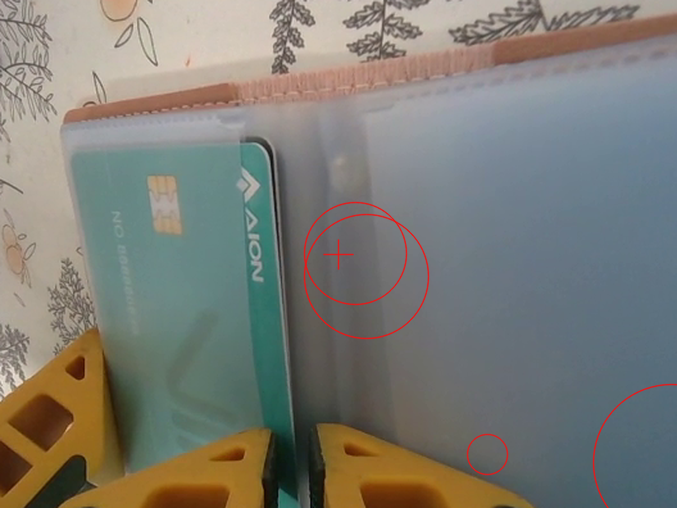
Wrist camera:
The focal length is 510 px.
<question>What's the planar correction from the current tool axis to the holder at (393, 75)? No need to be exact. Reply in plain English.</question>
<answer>Aligning the claw with the holder at (393, 75) in the tool frame takes 0.01 m right and 0.06 m up.</answer>
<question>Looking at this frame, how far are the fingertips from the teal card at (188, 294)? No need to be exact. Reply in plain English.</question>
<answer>The separation between the fingertips and the teal card at (188, 294) measures 0.04 m.</answer>
